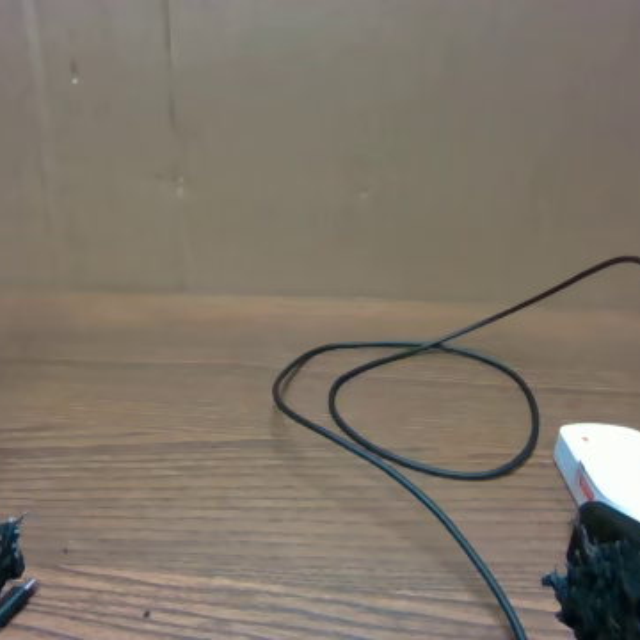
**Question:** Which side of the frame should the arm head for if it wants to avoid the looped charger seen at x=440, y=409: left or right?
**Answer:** Left.

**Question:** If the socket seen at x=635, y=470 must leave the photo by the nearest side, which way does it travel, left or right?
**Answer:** Right.

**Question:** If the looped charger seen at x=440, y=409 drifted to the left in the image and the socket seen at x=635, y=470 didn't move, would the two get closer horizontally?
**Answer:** No.

